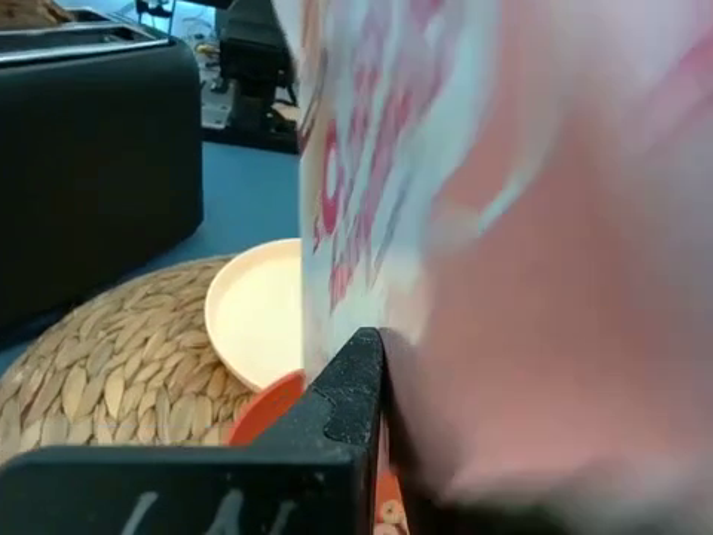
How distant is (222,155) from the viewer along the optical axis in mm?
604

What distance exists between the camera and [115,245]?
0.364 metres

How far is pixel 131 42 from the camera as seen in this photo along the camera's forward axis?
33.2 cm

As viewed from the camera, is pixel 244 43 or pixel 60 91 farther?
pixel 244 43

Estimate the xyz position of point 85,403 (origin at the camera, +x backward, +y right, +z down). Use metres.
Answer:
(-0.286, -0.166, 0.083)

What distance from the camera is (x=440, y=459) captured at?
68 millimetres

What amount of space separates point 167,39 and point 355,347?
1.148 ft

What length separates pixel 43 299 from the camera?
0.327 m

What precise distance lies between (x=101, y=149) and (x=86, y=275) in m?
0.097

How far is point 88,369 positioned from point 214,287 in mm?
101

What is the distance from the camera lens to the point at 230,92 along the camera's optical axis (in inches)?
25.15

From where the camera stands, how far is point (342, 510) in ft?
0.118

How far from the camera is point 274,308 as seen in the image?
37.8cm

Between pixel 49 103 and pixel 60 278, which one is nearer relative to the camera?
pixel 49 103

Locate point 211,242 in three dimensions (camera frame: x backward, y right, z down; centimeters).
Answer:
(-45.4, -13.8, -2.3)

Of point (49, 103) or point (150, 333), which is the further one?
point (150, 333)

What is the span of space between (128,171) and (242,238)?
0.143 meters
